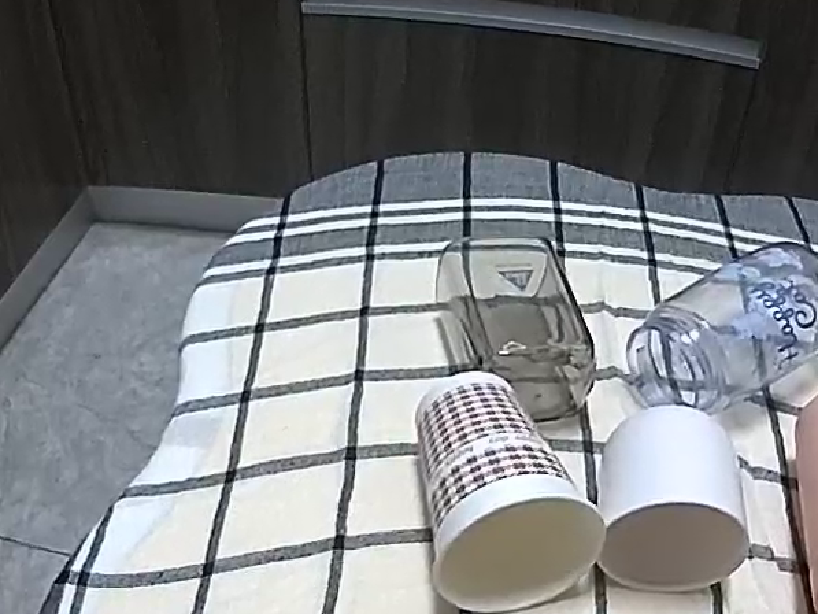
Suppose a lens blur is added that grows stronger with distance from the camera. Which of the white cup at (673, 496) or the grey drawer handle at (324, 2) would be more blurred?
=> the grey drawer handle
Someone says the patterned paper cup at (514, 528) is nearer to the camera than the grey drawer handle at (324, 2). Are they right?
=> yes
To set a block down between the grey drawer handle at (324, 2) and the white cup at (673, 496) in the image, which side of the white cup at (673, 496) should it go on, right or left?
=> left
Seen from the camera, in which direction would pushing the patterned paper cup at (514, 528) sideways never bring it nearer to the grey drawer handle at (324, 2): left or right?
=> right
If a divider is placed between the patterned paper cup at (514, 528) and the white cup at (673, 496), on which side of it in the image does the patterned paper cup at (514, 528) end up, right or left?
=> left
